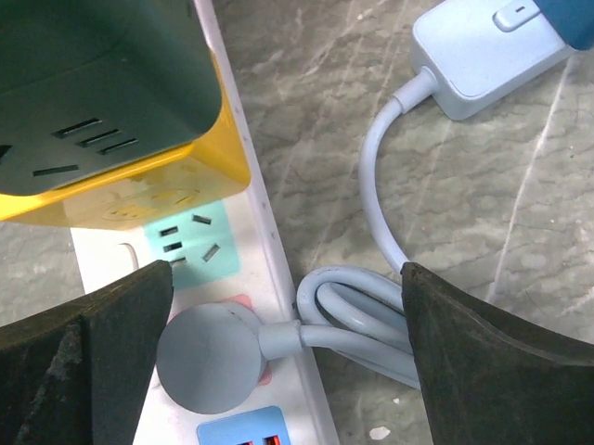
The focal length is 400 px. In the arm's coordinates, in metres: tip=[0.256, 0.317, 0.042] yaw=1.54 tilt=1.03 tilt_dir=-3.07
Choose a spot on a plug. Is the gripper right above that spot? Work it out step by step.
Plug: pixel (487, 42)
Where the gripper would land: (297, 272)
Error right in the picture: about 0.079 m
Error up in the picture: about 0.090 m
Picture right, in the arm's axes = (cos(yaw), sin(yaw)) = (cos(1.54), sin(1.54)) = (0.031, 1.000)
Picture up, in the arm's axes = (-sin(yaw), cos(yaw)) = (-1.000, 0.031)
Move = error right * picture right + error up * picture up = 0.079 * (0.031, 1.000) + 0.090 * (-1.000, 0.031) = (-0.088, 0.082) m
New position = tip + move = (0.256, 0.317) + (-0.088, 0.082) = (0.168, 0.399) m
Length of the move = sqrt((-0.088)^2 + 0.082^2) = 0.120 m
Lined up (within 0.02 m)? 0.120 >= 0.02, so no
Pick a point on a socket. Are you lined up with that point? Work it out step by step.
Socket: pixel (255, 426)
Where the gripper would land: (297, 272)
Error right in the picture: about -0.014 m
Error up in the picture: about -0.058 m
Picture right, in the arm's axes = (cos(yaw), sin(yaw)) = (cos(1.54), sin(1.54)) = (0.031, 1.000)
Picture up, in the arm's axes = (-sin(yaw), cos(yaw)) = (-1.000, 0.031)
Move = error right * picture right + error up * picture up = -0.014 * (0.031, 1.000) + (-0.058) * (-1.000, 0.031) = (0.058, -0.016) m
New position = tip + move = (0.256, 0.317) + (0.058, -0.016) = (0.314, 0.301) m
Length of the move = sqrt(0.058^2 + (-0.016)^2) = 0.060 m
Lined up (within 0.02 m)? 0.060 >= 0.02, so no
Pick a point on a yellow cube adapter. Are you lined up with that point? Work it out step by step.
Yellow cube adapter: pixel (148, 197)
Where the gripper would land: (297, 272)
Error right in the picture: about -0.039 m
Error up in the picture: about 0.023 m
Picture right, in the arm's axes = (cos(yaw), sin(yaw)) = (cos(1.54), sin(1.54)) = (0.031, 1.000)
Picture up, in the arm's axes = (-sin(yaw), cos(yaw)) = (-1.000, 0.031)
Move = error right * picture right + error up * picture up = -0.039 * (0.031, 1.000) + 0.023 * (-1.000, 0.031) = (-0.024, -0.038) m
New position = tip + move = (0.256, 0.317) + (-0.024, -0.038) = (0.232, 0.279) m
Length of the move = sqrt((-0.024)^2 + (-0.038)^2) = 0.045 m
Lined up (within 0.02 m)? 0.045 >= 0.02, so no
